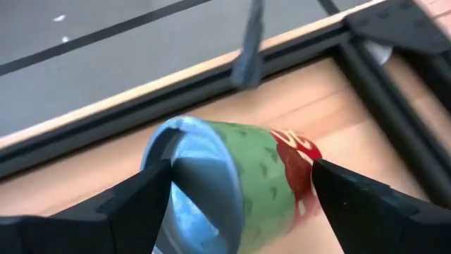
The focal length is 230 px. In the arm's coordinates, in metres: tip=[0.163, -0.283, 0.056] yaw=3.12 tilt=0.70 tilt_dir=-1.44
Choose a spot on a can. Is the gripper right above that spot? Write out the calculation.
Can: at (242, 163)
Where the gripper would land: (245, 167)
Error right in the picture ≈ -0.001 m
Error up in the picture ≈ -0.002 m
Picture right, in the arm's axes = (cos(yaw), sin(yaw)) = (cos(3.12), sin(3.12)) = (-1.000, 0.022)
Picture up, in the arm's axes = (-sin(yaw), cos(yaw)) = (-0.022, -1.000)
Move = error right × picture right + error up × picture up = -0.001 × (-1.000, 0.022) + (-0.002) × (-0.022, -1.000) = (0.001, 0.002) m
New position = tip + move = (0.163, -0.283) + (0.001, 0.002) = (0.164, -0.281) m
Distance to move = √(0.001² + 0.002²) = 0.002 m
Lined up (within 0.02 m)? 0.002 < 0.02, so yes
